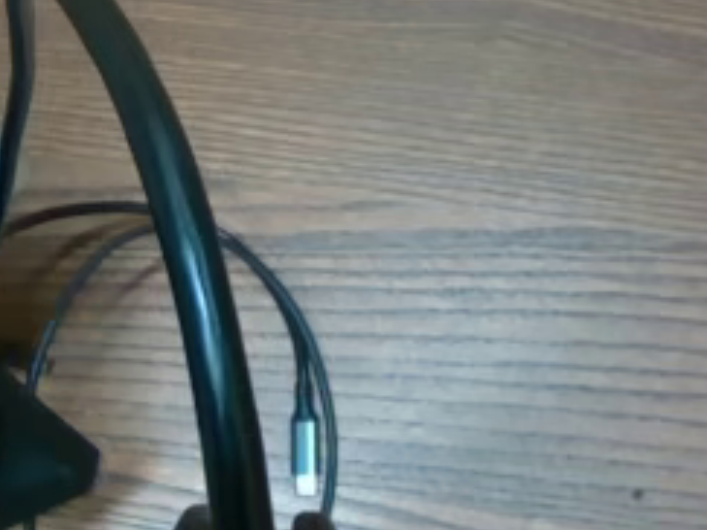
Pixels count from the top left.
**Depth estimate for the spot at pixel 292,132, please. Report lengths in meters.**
About 0.414 m.

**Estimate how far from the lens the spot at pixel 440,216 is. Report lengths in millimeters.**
About 404 mm.

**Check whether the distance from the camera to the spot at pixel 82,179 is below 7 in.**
No.

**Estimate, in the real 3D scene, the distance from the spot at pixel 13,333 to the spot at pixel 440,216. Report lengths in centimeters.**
About 18.7 cm.

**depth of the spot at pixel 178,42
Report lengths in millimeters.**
About 425 mm.

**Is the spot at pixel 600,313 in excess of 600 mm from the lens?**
No.

